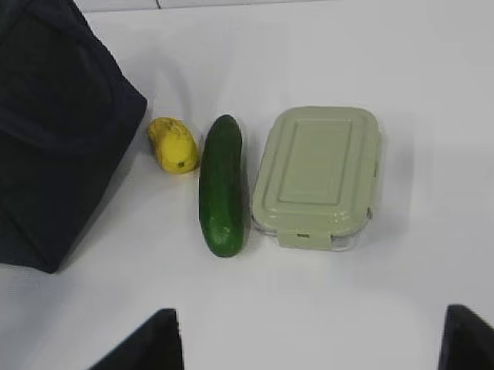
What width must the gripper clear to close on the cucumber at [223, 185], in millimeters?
Around 43 mm
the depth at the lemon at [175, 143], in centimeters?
Around 51.1 cm
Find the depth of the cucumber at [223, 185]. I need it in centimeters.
Around 47.3 cm
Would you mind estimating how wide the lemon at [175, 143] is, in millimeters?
Around 44 mm
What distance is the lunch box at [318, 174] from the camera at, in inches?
Around 17.3 in
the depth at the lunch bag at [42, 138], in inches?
Around 16.9 in
